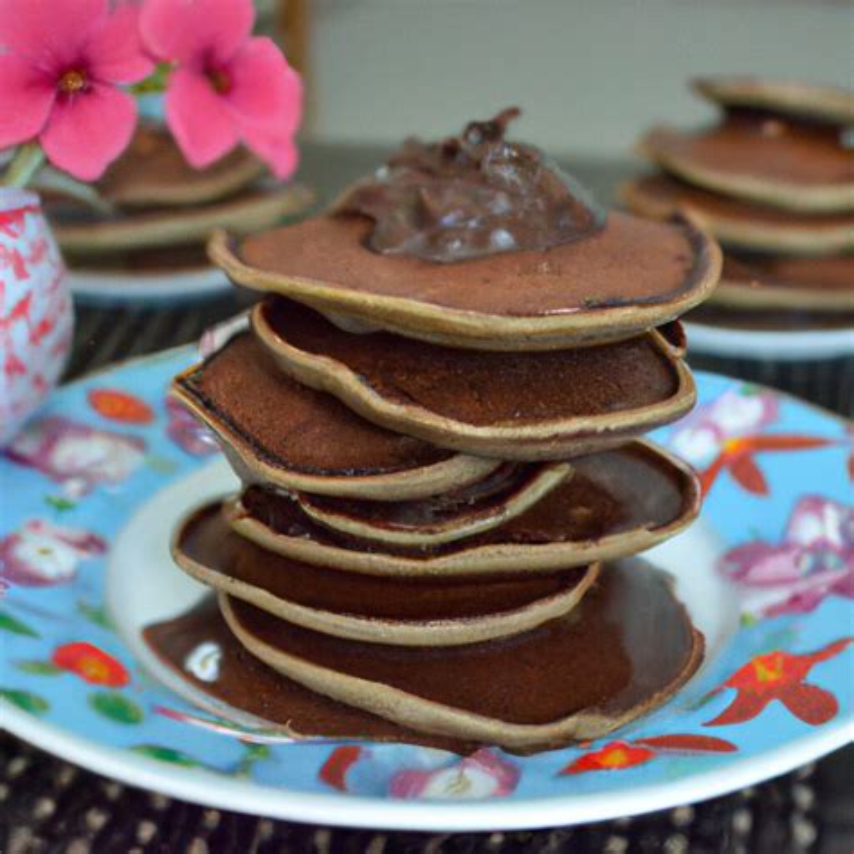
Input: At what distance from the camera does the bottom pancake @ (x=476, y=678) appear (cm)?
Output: 34.8 centimetres
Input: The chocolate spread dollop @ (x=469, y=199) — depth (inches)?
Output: 14.1 inches
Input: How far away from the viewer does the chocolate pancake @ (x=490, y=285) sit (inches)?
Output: 13.4 inches
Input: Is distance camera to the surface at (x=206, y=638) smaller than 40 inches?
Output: Yes
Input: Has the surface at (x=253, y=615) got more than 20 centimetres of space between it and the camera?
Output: Yes
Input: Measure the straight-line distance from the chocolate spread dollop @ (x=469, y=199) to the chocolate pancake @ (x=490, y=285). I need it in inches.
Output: 1.0 inches
